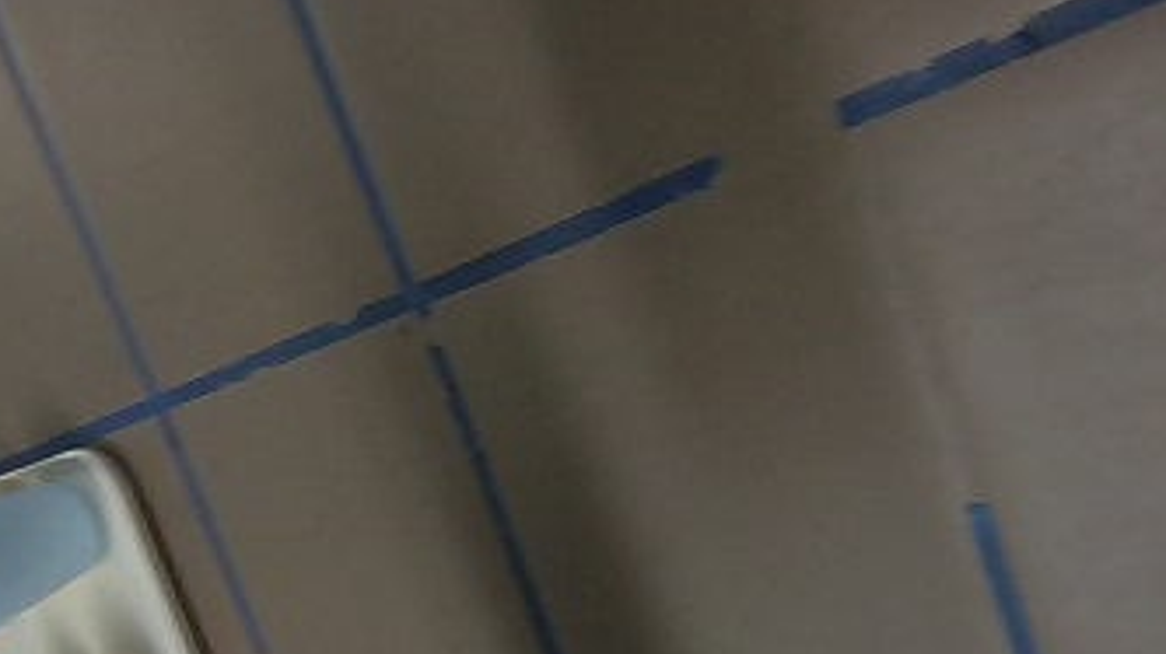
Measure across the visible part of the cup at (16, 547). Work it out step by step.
True span ~ 6.7 cm
Endpoints: (4, 495), (31, 607)
Span in the image = sqrt((31 - 4)**2 + (607 - 495)**2) = 115 px
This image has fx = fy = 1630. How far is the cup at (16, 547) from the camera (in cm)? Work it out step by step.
Depth = focal length * true span / span in the image = 1630 * 6.7 / 115 = 95.0 cm
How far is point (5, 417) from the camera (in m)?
1.015
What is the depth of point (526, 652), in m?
0.751
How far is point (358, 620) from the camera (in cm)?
83.3
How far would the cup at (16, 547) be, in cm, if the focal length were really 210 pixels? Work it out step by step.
Depth = focal length * true span / span in the image = 210 * 6.7 / 115 = 12.2 cm
